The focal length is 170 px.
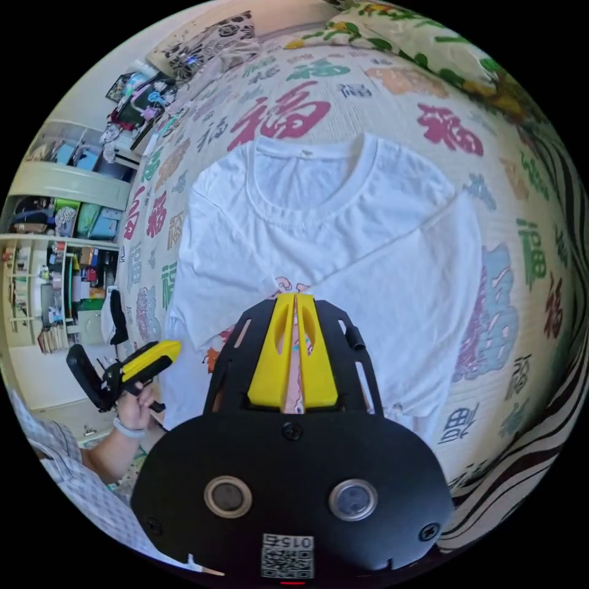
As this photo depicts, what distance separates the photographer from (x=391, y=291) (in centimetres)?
19.7

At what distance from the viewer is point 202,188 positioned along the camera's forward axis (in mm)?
313

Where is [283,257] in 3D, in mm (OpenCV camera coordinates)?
(-19, -61, 247)

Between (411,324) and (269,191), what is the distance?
0.290 metres

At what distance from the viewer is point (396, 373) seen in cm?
19.7

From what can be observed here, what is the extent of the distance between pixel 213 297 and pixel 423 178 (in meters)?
0.396

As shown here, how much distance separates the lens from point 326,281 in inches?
8.89

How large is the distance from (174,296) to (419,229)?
491mm

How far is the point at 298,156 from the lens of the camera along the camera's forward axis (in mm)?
229

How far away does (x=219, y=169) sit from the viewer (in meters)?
0.293

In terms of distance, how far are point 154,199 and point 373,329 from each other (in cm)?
74.2

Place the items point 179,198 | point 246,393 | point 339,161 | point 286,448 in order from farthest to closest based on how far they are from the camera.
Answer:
point 179,198
point 339,161
point 246,393
point 286,448

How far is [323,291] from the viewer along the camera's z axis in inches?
8.95

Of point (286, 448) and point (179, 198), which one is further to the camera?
point (179, 198)

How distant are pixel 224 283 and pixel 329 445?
29.0cm

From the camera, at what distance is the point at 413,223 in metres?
0.181

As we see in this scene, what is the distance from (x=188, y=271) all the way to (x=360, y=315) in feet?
1.126

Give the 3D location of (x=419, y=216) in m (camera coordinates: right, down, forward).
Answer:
(0.162, -0.108, 0.177)

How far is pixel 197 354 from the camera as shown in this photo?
33.0cm

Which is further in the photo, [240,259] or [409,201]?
[240,259]

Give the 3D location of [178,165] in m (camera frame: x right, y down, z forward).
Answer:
(-0.372, -0.423, 0.372)

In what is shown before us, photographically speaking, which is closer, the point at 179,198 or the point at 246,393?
the point at 246,393

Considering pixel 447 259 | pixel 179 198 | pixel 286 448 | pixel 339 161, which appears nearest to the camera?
pixel 286 448
